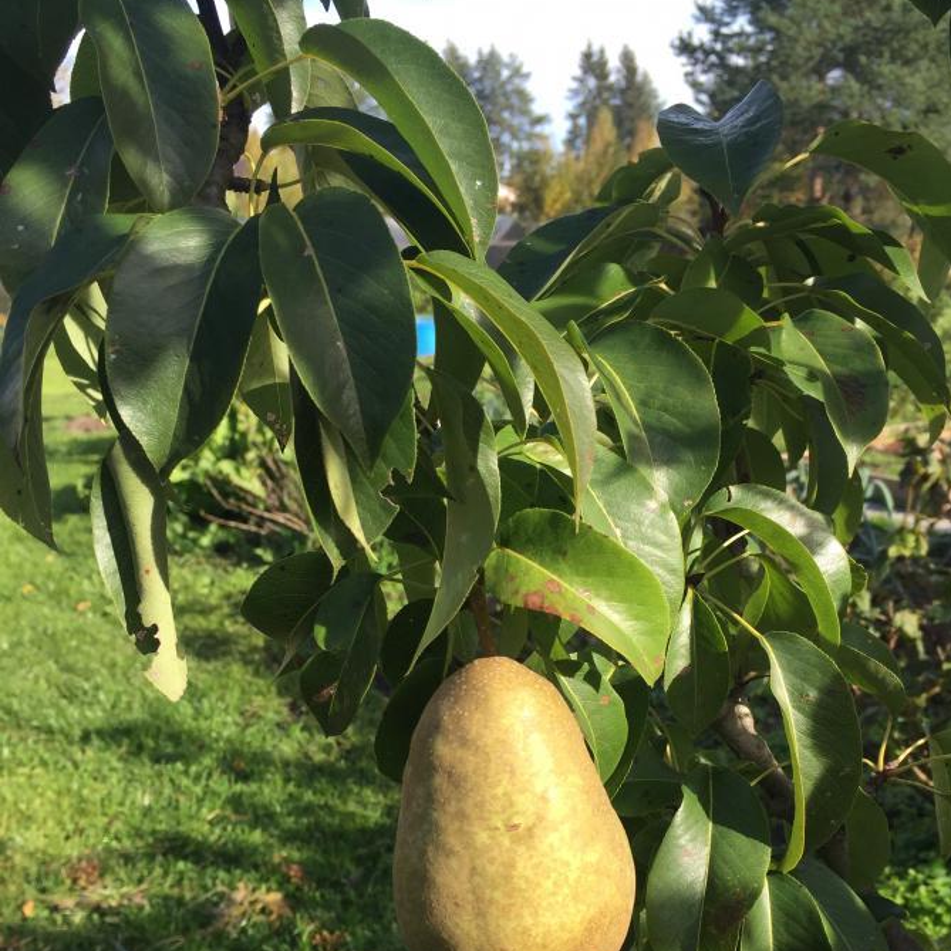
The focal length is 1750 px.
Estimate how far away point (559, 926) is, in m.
0.557
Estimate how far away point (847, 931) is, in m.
0.718
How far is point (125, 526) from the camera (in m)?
0.542
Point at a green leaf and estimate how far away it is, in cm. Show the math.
Position in the image: (343, 310)
Endpoints: (314, 194), (377, 455)
Size in the image = √((377 - 314)² + (455 - 194)²) = 268 px
True size ≈ 7.6 cm
Distance from the camera = focal length × true size / size in the image = 1750 × 7.6 / 268 = 49.6 cm
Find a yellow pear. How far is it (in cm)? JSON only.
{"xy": [506, 839], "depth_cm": 55.8}
